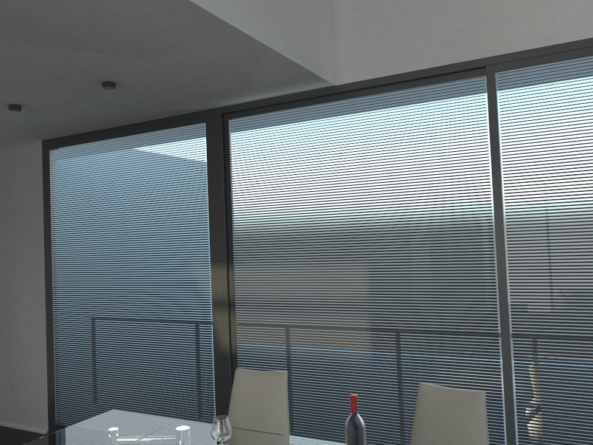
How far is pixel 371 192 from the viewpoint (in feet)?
11.5

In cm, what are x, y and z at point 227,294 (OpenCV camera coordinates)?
(-52, 54, 404)

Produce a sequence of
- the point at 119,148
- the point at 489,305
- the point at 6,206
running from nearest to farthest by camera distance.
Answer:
the point at 489,305 → the point at 119,148 → the point at 6,206

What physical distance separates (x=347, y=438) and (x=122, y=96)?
9.01 ft

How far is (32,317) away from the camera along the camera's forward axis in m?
5.08

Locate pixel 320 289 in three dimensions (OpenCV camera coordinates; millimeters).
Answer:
(165, 463, 3702)

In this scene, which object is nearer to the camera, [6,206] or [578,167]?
[578,167]

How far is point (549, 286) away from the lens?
9.84ft

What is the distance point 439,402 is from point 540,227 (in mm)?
1211

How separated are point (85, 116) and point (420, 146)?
2.59 meters

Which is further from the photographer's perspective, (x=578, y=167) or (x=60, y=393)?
(x=60, y=393)

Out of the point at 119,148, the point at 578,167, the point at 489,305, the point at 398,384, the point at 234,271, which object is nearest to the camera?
the point at 578,167

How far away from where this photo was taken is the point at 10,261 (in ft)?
17.2

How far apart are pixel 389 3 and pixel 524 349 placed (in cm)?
228

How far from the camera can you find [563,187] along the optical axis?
9.77 feet

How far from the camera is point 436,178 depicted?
3334 mm

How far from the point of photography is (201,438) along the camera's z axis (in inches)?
102

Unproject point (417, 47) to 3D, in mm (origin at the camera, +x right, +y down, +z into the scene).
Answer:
(761, -1103, 3372)

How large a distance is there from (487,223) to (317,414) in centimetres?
172

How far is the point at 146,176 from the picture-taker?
14.5 feet

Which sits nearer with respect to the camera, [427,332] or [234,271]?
[427,332]

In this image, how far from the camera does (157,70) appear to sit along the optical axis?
318 cm

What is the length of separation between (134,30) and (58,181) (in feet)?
9.13
